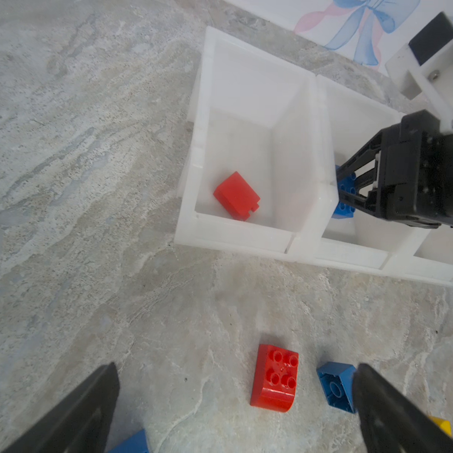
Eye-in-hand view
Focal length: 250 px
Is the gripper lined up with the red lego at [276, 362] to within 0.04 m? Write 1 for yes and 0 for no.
0
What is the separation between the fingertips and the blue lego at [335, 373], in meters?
0.181 m
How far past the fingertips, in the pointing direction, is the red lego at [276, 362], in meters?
0.086 m
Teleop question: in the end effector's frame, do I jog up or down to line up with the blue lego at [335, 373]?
down
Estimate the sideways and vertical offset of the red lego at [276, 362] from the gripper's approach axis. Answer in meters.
right: 0.038 m, then down: 0.102 m
